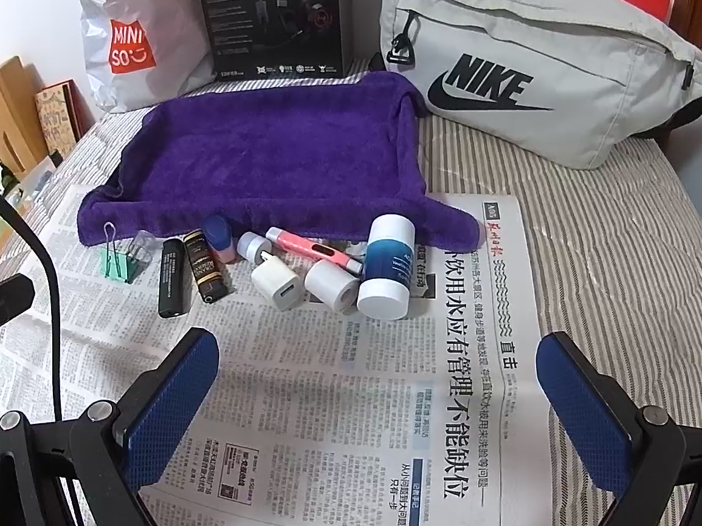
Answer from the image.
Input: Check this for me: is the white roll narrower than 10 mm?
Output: no
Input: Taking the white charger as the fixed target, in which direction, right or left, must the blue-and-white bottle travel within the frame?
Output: left
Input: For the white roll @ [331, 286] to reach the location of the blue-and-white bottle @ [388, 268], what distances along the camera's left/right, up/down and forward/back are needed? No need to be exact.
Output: right by 40 mm, up by 13 mm, forward by 1 mm
